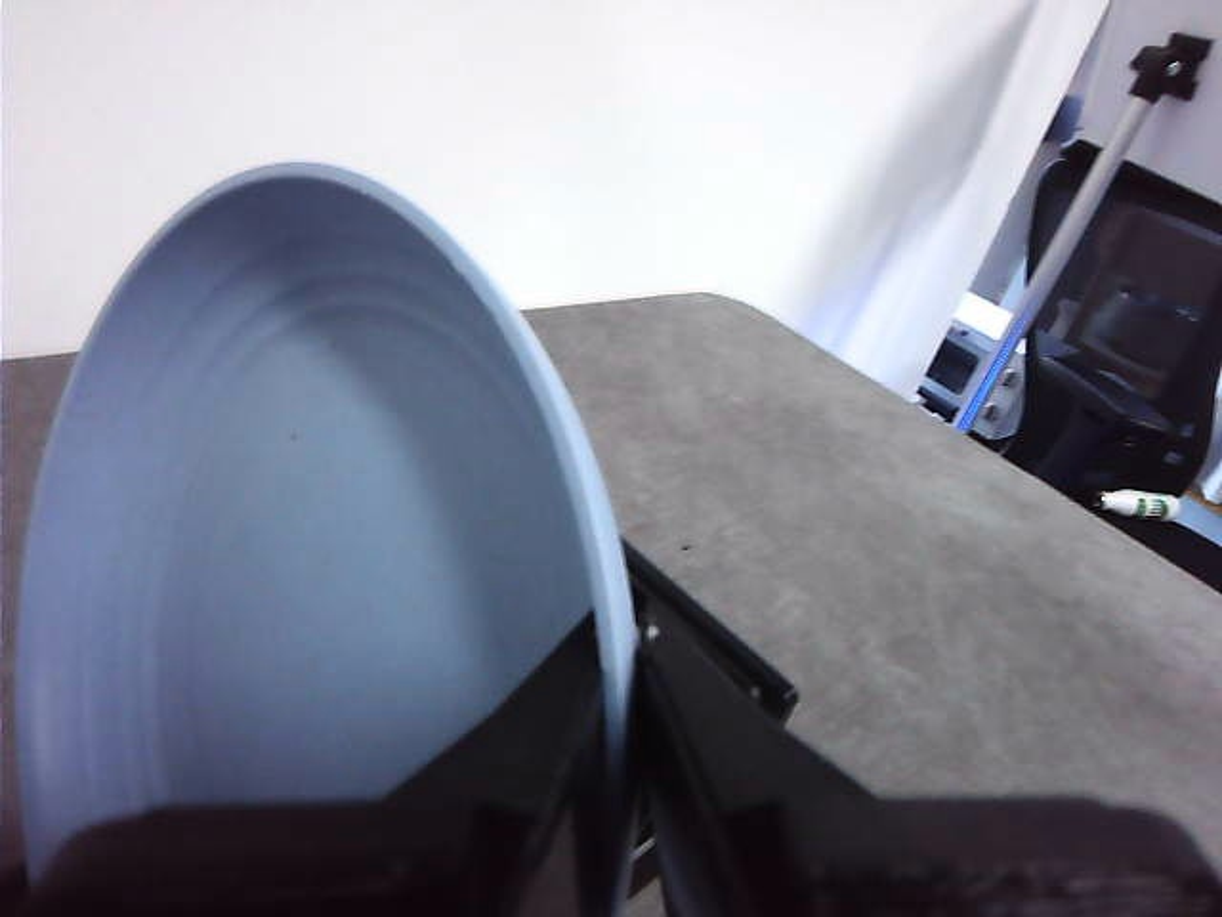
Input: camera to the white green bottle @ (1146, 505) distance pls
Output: About 1.552 m.
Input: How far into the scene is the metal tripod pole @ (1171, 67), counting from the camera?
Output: Somewhere near 0.908 m.
